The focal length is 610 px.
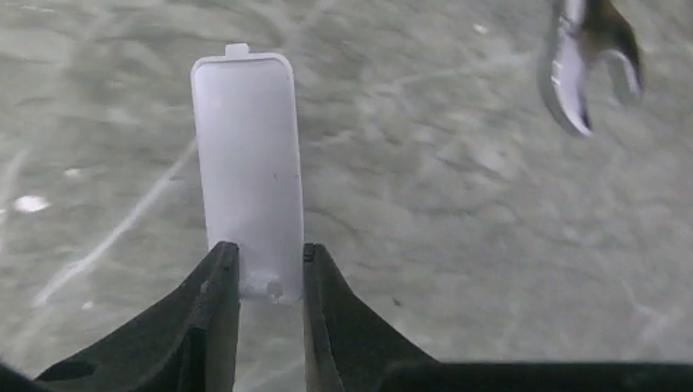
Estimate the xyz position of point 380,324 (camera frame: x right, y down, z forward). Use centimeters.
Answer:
(0.5, 1.9, 9.3)

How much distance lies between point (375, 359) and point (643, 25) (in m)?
0.248

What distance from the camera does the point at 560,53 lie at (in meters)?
0.247

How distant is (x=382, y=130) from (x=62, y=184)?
11.3cm

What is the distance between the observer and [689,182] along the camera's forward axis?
30.4cm

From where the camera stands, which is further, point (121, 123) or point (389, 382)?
point (121, 123)

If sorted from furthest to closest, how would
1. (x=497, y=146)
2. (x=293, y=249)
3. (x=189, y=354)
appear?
(x=497, y=146), (x=293, y=249), (x=189, y=354)

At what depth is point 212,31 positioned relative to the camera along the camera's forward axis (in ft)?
0.630

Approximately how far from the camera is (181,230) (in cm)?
20.1

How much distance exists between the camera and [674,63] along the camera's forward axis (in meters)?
0.283

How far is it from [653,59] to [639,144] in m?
0.038

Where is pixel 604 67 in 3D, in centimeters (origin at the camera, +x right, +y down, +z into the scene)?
(10.5, -5.3, 25.7)

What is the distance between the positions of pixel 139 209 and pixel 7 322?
54 mm

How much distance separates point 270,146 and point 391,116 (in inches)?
3.79

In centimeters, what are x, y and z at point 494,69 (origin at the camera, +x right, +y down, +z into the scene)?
(5.7, -5.0, 24.2)

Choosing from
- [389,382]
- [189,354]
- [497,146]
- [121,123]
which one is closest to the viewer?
[389,382]

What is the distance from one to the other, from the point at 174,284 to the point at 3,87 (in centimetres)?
8.3

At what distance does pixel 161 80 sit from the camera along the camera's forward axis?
0.188 metres

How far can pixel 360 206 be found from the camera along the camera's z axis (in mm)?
229

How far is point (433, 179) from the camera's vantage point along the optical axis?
240mm

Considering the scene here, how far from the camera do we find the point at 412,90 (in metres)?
0.228

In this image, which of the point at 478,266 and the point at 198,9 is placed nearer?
the point at 198,9

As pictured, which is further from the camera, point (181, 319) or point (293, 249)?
point (293, 249)
